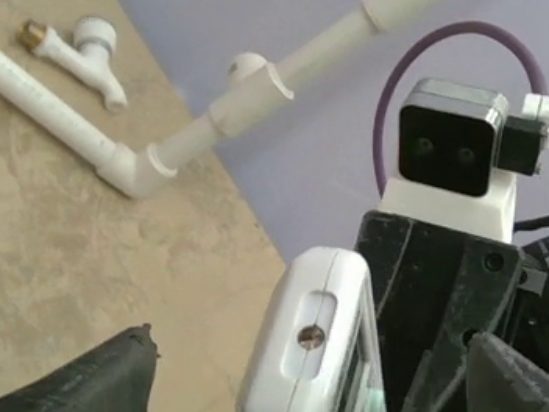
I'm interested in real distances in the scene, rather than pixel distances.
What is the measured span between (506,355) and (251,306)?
22.02 inches

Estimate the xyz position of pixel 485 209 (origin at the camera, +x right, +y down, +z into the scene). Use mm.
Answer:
(91, 2, 281)

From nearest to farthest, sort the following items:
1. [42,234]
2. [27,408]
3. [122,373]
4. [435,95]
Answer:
1. [27,408]
2. [122,373]
3. [435,95]
4. [42,234]

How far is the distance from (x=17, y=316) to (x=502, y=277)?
32.1cm

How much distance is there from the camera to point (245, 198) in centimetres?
78.5

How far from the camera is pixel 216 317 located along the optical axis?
2.020ft

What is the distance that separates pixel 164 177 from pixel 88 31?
170mm

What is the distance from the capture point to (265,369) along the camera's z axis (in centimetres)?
12.3

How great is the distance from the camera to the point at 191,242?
2.125 feet

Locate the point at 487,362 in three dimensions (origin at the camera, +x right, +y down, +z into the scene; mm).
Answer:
(41, 30, 125)

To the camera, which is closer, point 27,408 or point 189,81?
point 27,408

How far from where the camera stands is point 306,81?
52.9 cm

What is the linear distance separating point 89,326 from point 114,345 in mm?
370

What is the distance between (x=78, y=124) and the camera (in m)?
0.56

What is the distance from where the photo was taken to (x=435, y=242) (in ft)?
0.88

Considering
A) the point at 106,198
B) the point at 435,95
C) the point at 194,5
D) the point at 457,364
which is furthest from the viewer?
the point at 194,5

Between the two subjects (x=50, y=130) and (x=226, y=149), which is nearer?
(x=50, y=130)

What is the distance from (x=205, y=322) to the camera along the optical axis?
0.60m

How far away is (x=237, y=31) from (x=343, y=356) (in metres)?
0.73

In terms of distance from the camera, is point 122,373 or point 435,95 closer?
point 122,373

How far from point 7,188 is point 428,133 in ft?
1.10

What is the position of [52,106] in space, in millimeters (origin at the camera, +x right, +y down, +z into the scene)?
(-171, -76, 546)

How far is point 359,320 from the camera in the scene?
13.6cm
